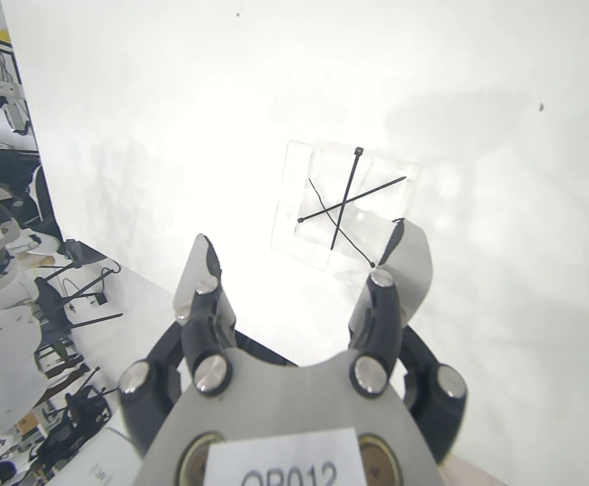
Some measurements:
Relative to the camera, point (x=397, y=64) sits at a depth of 14.8 cm.
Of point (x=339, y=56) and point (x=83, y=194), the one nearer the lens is point (x=339, y=56).
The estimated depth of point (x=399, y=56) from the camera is 14.7 cm.
